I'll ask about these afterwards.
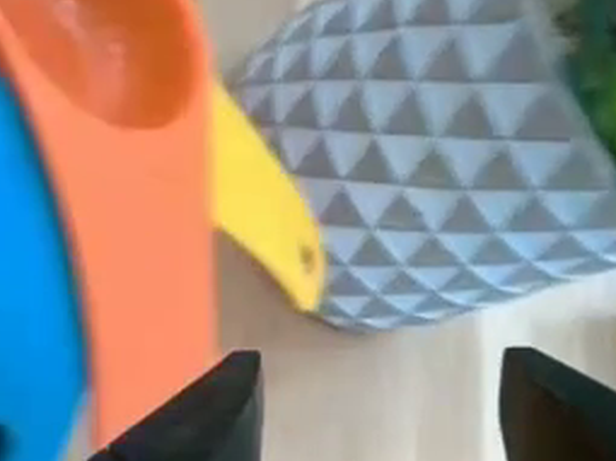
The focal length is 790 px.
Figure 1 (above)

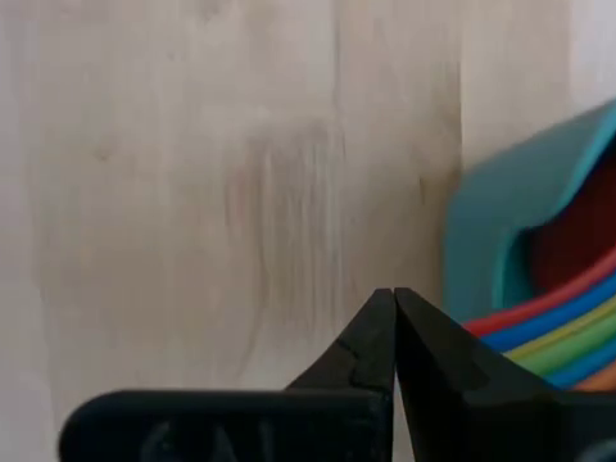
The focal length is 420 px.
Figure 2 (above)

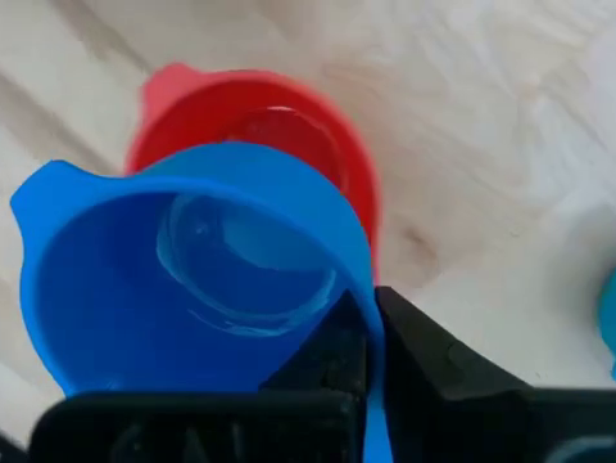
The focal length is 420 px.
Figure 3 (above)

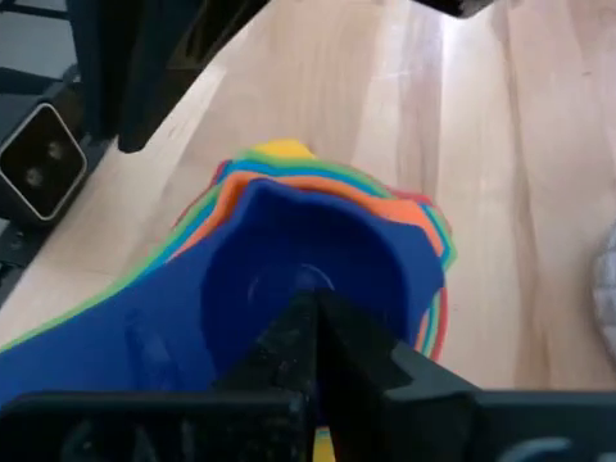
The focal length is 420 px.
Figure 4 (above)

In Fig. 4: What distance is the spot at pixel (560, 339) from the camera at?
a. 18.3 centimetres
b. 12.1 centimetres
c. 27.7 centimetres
a
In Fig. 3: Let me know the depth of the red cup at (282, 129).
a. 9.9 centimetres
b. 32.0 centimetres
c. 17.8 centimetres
c
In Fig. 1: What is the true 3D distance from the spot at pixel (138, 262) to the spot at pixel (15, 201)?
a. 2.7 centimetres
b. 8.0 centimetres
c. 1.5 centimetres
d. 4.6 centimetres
a
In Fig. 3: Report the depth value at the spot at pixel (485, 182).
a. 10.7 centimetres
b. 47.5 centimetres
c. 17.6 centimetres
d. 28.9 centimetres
c
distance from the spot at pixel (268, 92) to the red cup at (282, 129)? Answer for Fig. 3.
1.6 centimetres.
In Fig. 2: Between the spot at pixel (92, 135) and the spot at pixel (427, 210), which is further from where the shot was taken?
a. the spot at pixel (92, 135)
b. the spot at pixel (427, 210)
b
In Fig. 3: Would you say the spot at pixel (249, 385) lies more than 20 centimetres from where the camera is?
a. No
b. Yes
a
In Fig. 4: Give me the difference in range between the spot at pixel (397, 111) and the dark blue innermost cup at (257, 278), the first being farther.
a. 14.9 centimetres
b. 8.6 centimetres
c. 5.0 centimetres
a
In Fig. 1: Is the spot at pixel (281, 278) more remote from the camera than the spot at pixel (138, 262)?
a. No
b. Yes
b
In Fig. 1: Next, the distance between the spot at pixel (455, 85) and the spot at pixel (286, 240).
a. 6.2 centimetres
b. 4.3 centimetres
a
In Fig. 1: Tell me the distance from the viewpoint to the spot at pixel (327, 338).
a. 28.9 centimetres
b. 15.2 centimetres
a
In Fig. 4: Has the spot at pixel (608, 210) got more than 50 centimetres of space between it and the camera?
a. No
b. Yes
a
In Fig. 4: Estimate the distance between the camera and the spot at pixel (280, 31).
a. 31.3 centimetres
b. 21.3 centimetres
a
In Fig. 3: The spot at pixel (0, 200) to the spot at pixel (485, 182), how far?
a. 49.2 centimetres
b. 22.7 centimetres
b
